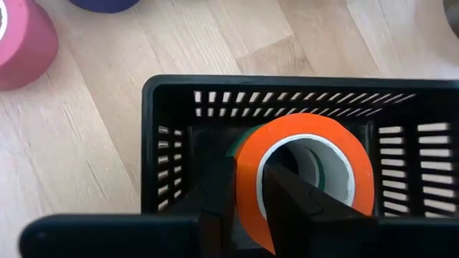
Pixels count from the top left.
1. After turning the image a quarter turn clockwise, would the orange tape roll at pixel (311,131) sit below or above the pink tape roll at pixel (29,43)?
below
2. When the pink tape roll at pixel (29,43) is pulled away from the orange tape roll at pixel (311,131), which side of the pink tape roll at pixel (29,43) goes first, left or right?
left
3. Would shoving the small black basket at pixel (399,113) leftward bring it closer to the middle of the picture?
yes
